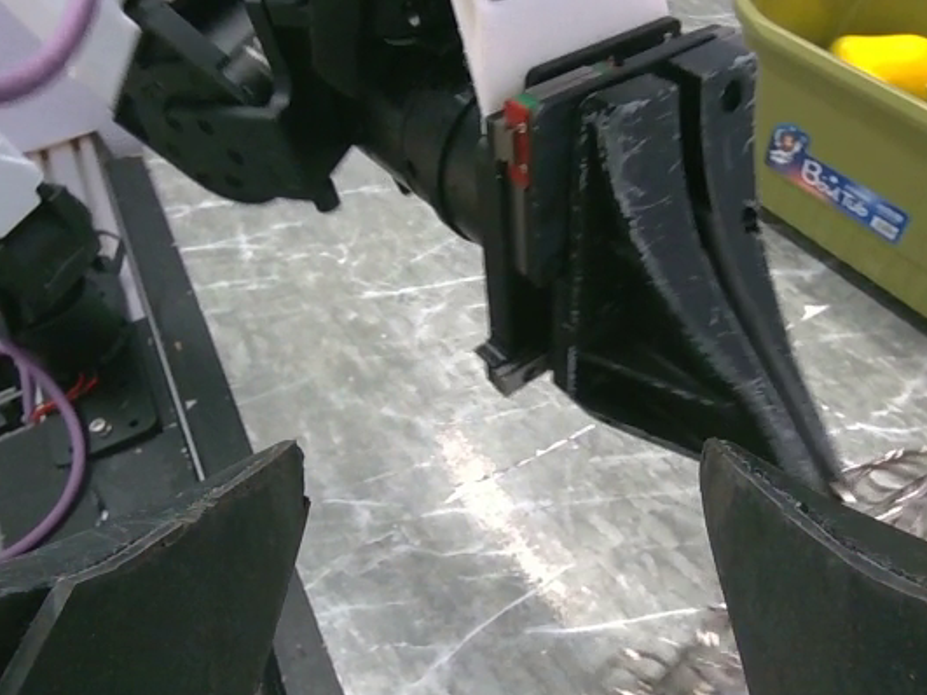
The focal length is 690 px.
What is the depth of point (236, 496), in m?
0.114
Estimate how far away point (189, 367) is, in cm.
51.7
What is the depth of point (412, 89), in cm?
21.5
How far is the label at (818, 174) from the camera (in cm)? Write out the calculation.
Real span ≈ 11.8 cm
Endpoints: (772, 137), (899, 239)
Span in the image = √((899 − 772)² + (239 − 137)²) = 163 px
Distance = focal length × real span ÷ span in the image = 690 × 11.8 ÷ 163 = 50.0 cm
